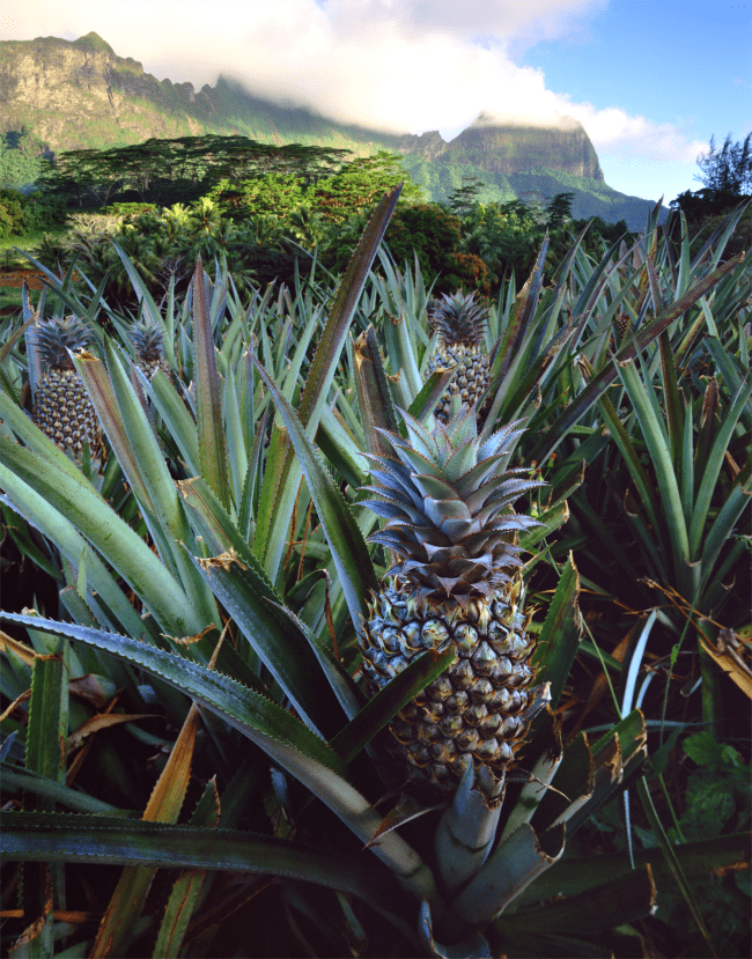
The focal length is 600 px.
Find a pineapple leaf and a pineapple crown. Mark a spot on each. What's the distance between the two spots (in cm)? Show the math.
Pineapple leaf: pixel (331, 515), depth ≈ 50.0 cm
Pineapple crown: pixel (450, 507), depth ≈ 44.6 cm
Gap across the image ≈ 9.3 cm
Depth gap = 50.0 − 44.6 = 5.4 cm
Distance = √(gap across the image² + depth gap²) = √(9.3² + 5.4²) = 10.8 cm
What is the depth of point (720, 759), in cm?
64.6
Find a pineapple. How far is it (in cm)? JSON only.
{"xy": [451, 598], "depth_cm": 45.7}
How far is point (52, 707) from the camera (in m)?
0.508
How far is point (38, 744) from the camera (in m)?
0.495
